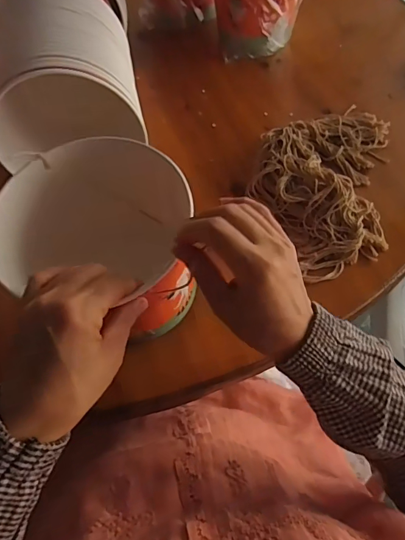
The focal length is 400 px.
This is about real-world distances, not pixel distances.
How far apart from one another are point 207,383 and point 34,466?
0.187m

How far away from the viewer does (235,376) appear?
15.58 inches

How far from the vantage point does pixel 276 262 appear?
0.255 metres

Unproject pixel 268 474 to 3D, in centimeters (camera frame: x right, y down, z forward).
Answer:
(6.1, 18.7, 34.5)

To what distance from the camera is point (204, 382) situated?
39.2 centimetres

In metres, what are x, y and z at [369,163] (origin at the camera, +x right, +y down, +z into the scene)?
(0.242, -0.151, 0.560)

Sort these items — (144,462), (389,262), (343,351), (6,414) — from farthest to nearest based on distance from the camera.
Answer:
1. (389,262)
2. (144,462)
3. (343,351)
4. (6,414)

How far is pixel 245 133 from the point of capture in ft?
2.036

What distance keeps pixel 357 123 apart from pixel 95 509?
0.579m

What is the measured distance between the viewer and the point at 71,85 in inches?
22.78

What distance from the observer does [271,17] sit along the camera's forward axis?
68.9cm

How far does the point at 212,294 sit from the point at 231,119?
0.439 m

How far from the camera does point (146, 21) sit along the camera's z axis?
0.817 meters

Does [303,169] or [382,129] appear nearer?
[303,169]

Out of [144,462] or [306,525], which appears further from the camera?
[144,462]

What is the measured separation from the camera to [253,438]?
43.2 cm

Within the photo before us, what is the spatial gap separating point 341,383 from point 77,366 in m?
0.181

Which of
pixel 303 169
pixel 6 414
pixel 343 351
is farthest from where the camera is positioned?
pixel 303 169

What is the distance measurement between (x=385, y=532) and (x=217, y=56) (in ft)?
2.481

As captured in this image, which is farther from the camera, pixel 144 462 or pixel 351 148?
pixel 351 148

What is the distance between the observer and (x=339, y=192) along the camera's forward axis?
49.4cm

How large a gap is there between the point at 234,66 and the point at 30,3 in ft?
1.124

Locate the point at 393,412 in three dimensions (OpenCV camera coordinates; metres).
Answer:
(0.146, 0.109, 0.283)
